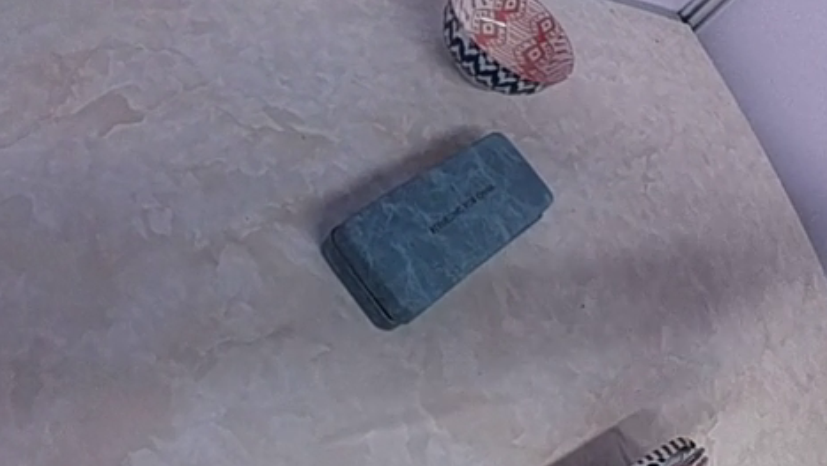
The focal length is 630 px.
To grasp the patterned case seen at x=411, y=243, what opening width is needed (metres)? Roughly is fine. Roughly 0.06 m.
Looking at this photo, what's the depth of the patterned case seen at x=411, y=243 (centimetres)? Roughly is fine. Roughly 35 cm.
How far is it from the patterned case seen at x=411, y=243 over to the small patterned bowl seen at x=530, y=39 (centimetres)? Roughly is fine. Roughly 26 cm.
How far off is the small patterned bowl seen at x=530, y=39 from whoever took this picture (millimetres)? Roughly 518 mm.
